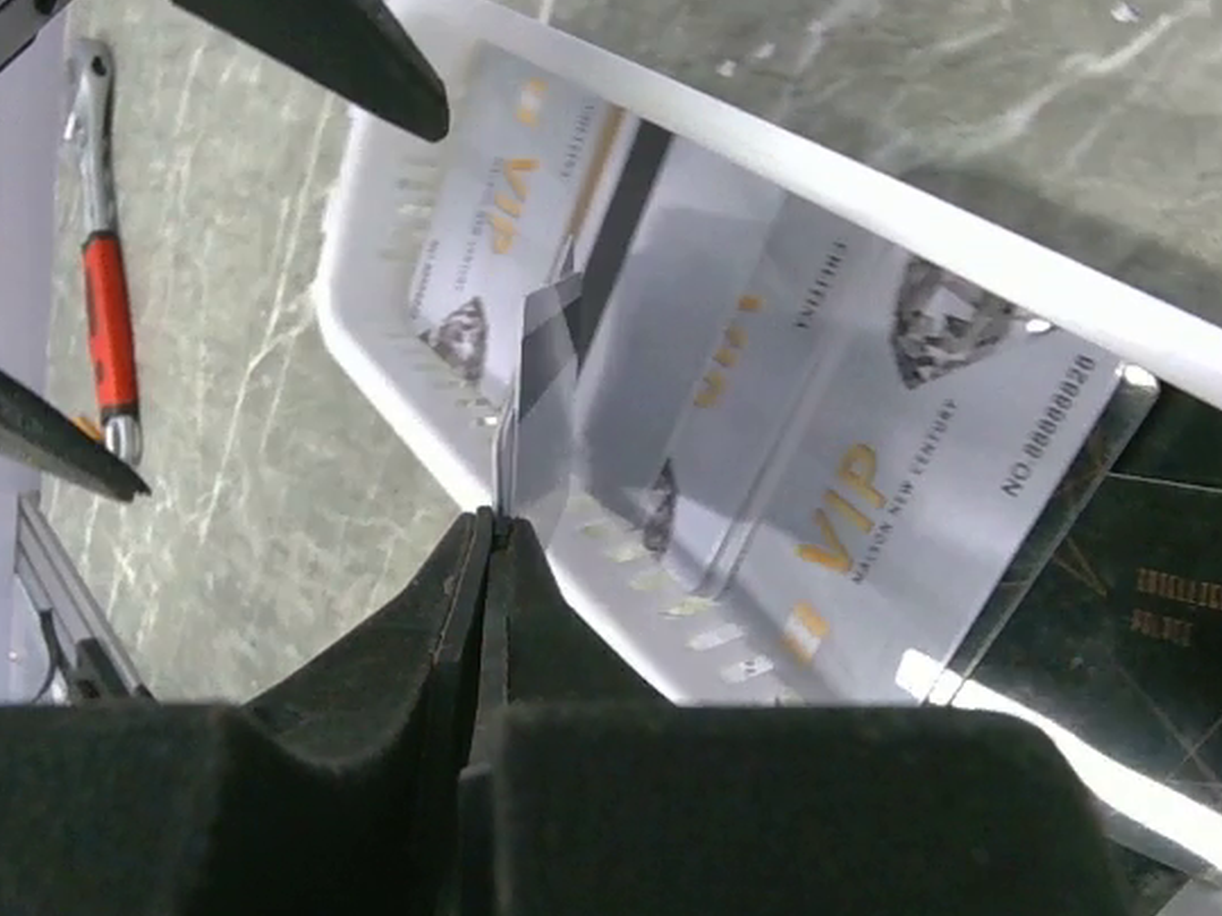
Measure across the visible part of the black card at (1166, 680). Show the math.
Actual size ≈ 5.4 cm
Endpoints: (1137, 849), (1200, 487)
Apparent size = sqrt((1200 - 1137)^2 + (849 - 487)^2) = 367 px
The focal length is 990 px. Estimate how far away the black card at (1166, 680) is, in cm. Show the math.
Distance = focal length * actual size / apparent size = 990 * 5.4 / 367 = 14.6 cm
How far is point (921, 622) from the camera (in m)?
0.171
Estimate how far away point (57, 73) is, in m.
0.672
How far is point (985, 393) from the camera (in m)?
0.162
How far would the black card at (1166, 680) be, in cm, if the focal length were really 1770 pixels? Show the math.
Distance = focal length * actual size / apparent size = 1770 * 5.4 / 367 = 26.0 cm
